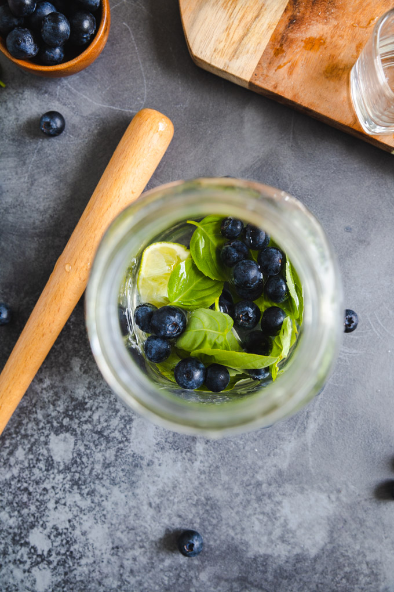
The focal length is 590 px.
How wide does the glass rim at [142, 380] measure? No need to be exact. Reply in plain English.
I'd put it at 10 cm.
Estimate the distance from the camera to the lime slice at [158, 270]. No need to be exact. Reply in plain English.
26 cm from the camera.
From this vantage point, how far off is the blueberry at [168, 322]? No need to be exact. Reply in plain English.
That's 25 cm.
